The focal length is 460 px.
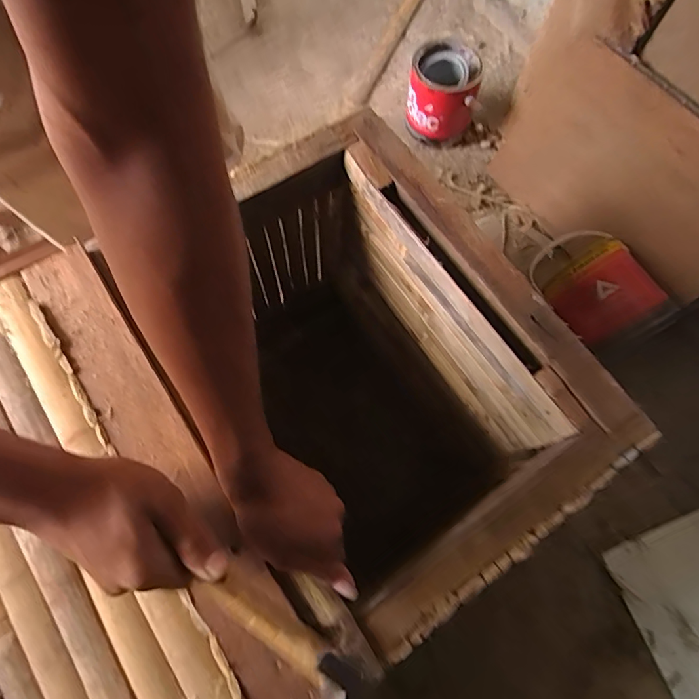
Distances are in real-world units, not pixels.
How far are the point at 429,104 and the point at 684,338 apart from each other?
2.337ft

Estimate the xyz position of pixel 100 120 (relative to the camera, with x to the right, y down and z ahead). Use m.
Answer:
(-0.101, -0.093, 0.185)

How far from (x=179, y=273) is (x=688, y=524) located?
0.899 m

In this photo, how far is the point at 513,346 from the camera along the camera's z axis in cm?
44.4

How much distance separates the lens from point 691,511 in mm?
766

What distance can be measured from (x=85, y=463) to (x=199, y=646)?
173 millimetres

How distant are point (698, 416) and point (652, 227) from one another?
1.222ft

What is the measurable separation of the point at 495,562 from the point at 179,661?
0.258m

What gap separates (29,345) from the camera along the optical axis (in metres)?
0.418

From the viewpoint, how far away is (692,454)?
866 mm

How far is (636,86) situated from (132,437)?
3.037ft

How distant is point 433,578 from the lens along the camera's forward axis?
375 millimetres

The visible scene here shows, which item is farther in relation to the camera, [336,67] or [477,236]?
[336,67]

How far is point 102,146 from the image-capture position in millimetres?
193

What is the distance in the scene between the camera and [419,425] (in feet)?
3.408

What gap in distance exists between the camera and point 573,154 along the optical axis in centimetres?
90.6

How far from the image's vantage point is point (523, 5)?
1.115 meters

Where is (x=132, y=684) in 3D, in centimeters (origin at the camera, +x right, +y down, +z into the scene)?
(-16.0, 24.7, 33.7)

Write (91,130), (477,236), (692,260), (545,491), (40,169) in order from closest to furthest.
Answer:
1. (91,130)
2. (545,491)
3. (477,236)
4. (40,169)
5. (692,260)

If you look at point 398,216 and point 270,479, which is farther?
point 398,216

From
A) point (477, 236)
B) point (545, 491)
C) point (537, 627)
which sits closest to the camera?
point (545, 491)

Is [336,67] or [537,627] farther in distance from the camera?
[336,67]

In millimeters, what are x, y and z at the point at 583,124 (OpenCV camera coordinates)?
(448, -430, 872)
